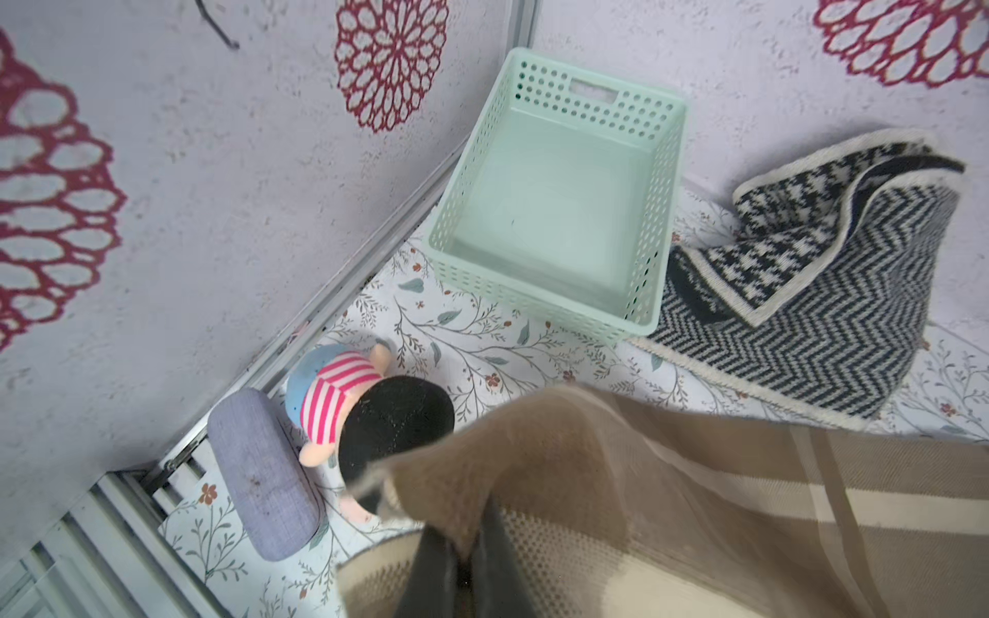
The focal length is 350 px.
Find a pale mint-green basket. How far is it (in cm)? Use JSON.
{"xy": [540, 300], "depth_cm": 36.2}
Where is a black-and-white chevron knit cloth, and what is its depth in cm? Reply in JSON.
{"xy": [802, 300], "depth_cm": 37.2}
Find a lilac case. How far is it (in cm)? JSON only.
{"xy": [261, 476], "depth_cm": 32.8}
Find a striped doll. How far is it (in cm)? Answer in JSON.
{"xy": [343, 396], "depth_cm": 32.1}
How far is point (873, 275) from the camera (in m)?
0.335
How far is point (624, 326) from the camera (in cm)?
34.3
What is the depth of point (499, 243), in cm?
46.8
